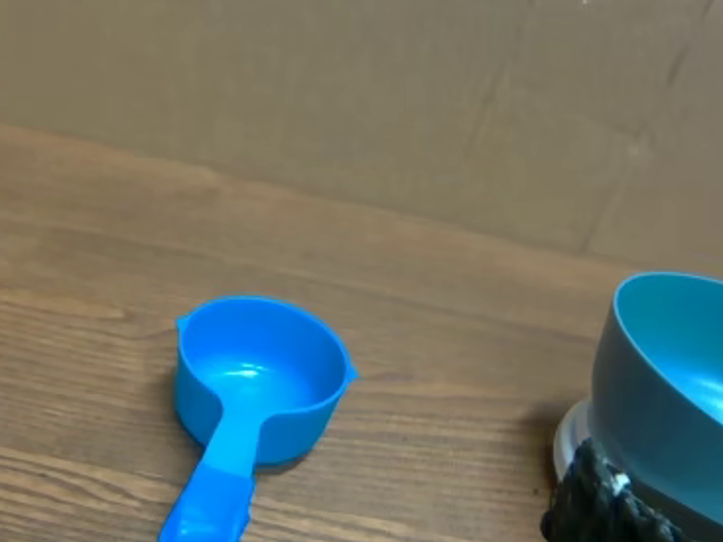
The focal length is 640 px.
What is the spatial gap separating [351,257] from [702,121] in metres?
0.350

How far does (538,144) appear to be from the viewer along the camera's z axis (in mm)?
623

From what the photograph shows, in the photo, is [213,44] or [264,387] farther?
[213,44]

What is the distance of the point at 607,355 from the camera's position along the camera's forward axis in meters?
0.339

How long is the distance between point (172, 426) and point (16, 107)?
16.27 inches

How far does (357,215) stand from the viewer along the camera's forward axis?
595mm

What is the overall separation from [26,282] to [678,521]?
1.270ft

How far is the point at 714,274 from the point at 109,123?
0.621m

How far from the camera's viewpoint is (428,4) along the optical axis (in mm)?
553

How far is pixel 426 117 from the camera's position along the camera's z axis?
0.601 metres

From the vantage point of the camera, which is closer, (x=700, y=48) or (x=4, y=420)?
(x=4, y=420)

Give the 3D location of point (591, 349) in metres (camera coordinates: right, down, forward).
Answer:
(0.167, 0.058, 0.505)

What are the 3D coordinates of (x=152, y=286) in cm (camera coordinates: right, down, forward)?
(-14.0, 1.1, 41.4)

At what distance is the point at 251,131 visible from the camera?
0.594 meters

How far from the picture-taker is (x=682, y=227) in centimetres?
67.7

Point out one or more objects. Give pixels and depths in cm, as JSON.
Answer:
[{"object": "brown cardboard wall", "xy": [318, 42], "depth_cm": 56.0}]

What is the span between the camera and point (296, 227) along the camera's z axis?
54.3cm

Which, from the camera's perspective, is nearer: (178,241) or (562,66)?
(178,241)
